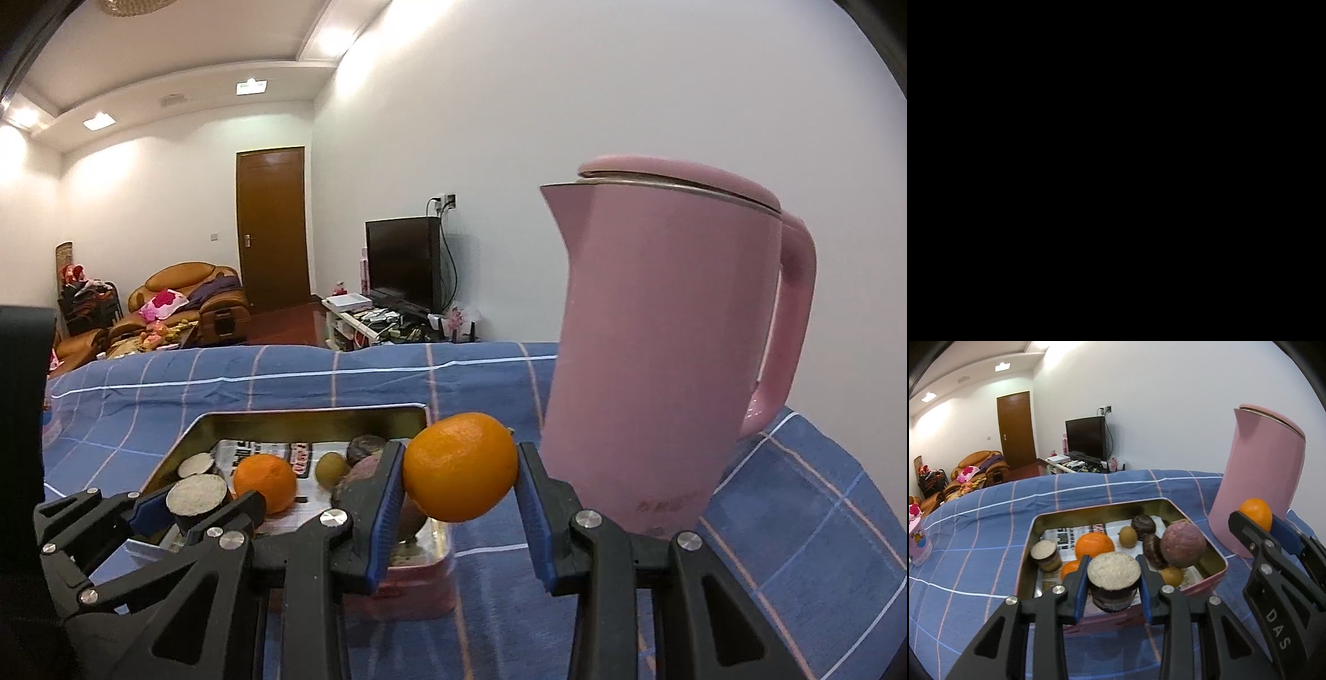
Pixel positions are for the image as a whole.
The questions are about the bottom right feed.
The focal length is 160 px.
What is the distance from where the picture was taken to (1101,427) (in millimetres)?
1294

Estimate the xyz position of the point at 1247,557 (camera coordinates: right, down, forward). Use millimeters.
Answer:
(210, 60, 178)

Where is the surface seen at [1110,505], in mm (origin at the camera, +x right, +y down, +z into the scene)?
(-4, -18, 225)

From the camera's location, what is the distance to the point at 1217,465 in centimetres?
79.9

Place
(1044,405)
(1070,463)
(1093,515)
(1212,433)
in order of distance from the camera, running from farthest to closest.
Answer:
(1044,405) > (1070,463) > (1212,433) > (1093,515)

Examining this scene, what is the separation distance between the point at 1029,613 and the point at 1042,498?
22.5 centimetres

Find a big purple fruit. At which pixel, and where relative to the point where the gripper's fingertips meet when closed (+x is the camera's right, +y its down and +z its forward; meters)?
(1183, 543), offset (0.066, -0.012, 0.008)

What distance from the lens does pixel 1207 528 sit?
242 millimetres

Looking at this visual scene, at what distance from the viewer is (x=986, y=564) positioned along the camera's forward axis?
18.0cm

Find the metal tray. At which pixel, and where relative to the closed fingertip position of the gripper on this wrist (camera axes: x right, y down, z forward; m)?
(1027,546), offset (-0.096, -0.004, 0.030)

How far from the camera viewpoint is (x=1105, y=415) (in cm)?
136.1

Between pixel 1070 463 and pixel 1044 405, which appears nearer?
pixel 1070 463

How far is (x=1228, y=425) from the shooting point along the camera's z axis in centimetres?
62.1

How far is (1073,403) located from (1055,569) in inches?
89.39

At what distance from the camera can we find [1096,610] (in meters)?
0.140

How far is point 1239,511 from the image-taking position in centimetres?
9.3

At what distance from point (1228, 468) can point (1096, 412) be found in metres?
1.732

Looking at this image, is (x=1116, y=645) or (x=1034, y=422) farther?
(x=1034, y=422)

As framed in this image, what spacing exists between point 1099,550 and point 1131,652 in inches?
4.36
